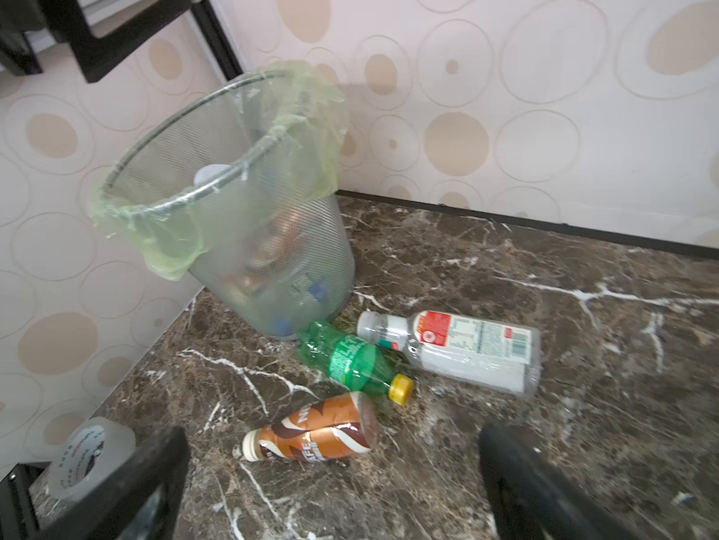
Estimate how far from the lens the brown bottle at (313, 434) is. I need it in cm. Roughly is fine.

Its depth is about 32 cm.

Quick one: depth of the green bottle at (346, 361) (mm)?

364 mm or so.

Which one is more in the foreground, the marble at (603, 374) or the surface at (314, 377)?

The marble at (603, 374) is nearer.

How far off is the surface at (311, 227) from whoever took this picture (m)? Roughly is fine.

0.37 m from the camera.

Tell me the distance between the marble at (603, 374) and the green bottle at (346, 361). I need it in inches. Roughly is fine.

Around 11 in, point to point.

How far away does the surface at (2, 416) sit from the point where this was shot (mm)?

That's 430 mm.

